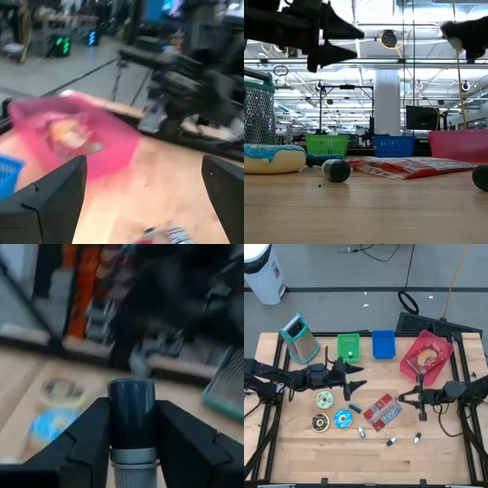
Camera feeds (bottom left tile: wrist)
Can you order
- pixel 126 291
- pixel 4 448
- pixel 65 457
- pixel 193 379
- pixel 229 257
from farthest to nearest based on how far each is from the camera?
pixel 193 379 > pixel 4 448 > pixel 229 257 > pixel 126 291 > pixel 65 457

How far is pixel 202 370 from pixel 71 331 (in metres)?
2.212

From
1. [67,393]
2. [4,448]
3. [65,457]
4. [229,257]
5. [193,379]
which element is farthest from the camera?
[193,379]

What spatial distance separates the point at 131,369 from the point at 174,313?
0.438 m

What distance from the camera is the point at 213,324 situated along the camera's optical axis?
299 mm

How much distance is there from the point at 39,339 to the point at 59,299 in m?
2.246

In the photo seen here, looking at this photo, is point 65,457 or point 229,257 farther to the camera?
point 229,257

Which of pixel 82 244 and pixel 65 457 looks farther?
pixel 82 244

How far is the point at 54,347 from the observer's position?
2.173ft

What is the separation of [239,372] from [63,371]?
380mm

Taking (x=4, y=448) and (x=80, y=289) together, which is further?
(x=80, y=289)

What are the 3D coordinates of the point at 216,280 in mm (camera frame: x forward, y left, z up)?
(321, -109, 99)

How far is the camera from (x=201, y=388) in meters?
0.710

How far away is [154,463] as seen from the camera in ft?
0.317

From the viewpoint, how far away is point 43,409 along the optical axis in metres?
0.459

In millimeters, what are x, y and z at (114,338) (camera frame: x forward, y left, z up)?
(668, 20, 68)

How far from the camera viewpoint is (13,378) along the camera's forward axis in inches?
21.12

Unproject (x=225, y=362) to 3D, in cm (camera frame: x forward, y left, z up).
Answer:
(59.6, -21.8, 0.7)

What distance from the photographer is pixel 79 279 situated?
267.0 cm

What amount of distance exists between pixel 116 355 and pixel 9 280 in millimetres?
304

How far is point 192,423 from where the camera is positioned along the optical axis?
0.082 m

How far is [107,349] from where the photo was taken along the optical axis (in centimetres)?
73.7

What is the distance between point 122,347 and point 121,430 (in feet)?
1.892
